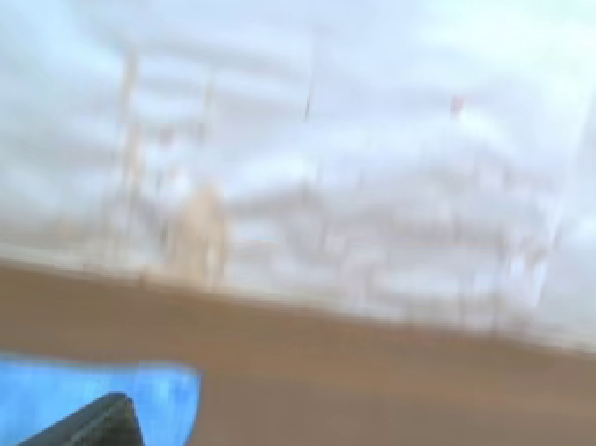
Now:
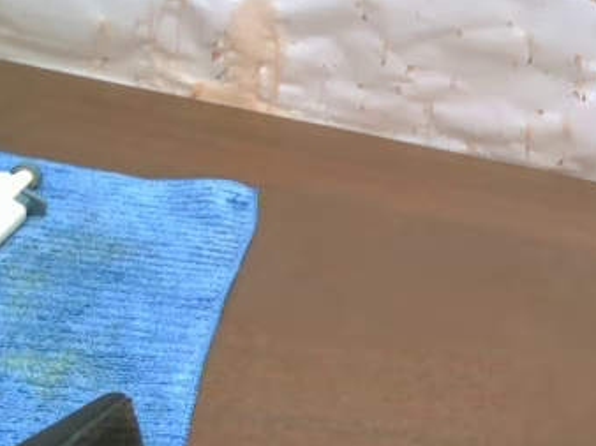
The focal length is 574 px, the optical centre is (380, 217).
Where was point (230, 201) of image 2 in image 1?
[171, 392]
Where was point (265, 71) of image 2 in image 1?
[212, 253]
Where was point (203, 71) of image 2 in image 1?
[152, 255]
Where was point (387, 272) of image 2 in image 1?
out of view
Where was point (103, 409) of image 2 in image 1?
on the gripper
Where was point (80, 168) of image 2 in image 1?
[22, 363]
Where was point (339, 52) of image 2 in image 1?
[282, 233]
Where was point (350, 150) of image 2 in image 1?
[293, 326]
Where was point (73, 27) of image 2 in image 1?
[27, 218]
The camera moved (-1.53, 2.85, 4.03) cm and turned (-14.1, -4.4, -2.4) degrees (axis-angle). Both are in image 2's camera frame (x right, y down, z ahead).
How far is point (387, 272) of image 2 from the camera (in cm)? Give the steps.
In image 1: out of view, so can't triangulate
Estimated depth ≈ 41.5 cm
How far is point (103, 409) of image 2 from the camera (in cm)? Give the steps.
In image 1: it moves with the camera, so can't triangulate
Estimated depth ≈ 9.0 cm
